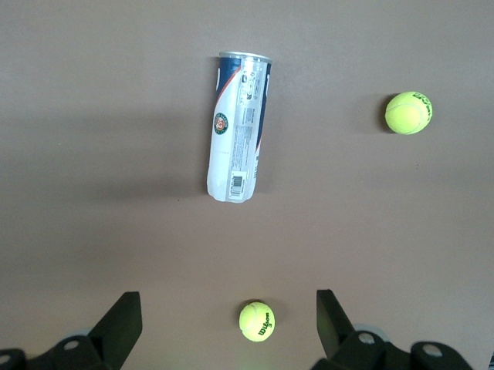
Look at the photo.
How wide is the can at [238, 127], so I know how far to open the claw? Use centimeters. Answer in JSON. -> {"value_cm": 7.1}
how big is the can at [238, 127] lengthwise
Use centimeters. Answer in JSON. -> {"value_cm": 21.0}
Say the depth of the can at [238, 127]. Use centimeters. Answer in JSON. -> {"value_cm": 41.5}
